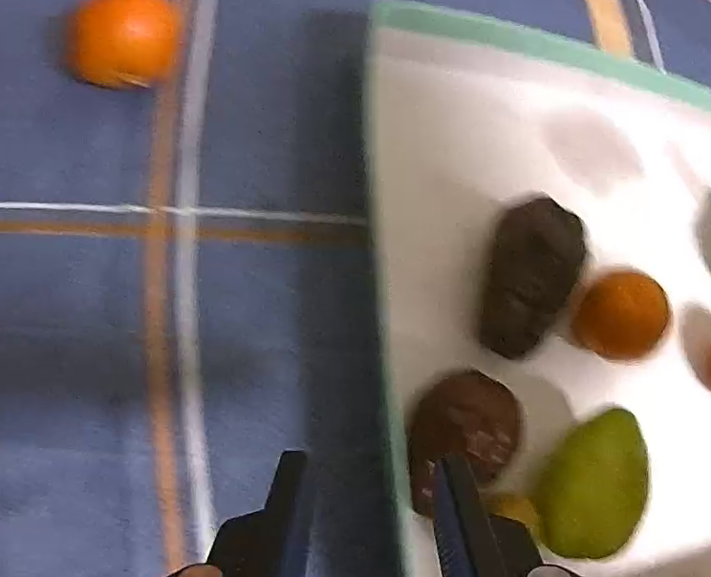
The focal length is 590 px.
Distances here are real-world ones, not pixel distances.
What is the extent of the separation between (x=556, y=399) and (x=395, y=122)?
0.389ft

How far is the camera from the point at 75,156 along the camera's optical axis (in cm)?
17.8

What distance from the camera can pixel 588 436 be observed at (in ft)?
0.557

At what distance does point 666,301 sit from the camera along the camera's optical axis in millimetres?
194

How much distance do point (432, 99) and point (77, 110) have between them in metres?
0.135

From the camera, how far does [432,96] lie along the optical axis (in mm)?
224

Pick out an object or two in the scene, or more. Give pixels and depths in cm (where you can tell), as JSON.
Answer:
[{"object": "small yellow-brown fruit", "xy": [515, 509]}, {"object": "green pear", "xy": [597, 483], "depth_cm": 15.8}]

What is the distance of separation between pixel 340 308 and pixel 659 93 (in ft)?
0.640

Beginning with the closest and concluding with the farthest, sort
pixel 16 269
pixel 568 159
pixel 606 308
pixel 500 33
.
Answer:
pixel 16 269 → pixel 606 308 → pixel 500 33 → pixel 568 159

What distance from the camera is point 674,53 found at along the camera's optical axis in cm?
28.8

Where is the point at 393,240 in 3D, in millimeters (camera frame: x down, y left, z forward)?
(-16, -13, 199)

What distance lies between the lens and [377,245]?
0.566ft

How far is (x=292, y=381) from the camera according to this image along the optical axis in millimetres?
177

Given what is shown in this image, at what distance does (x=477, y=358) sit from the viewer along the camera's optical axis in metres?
0.195

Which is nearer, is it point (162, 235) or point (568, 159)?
point (162, 235)

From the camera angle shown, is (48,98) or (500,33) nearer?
(48,98)

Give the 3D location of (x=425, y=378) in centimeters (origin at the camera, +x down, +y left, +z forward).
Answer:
(2.9, -2.3, 18.7)

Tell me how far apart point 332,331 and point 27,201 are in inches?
4.32
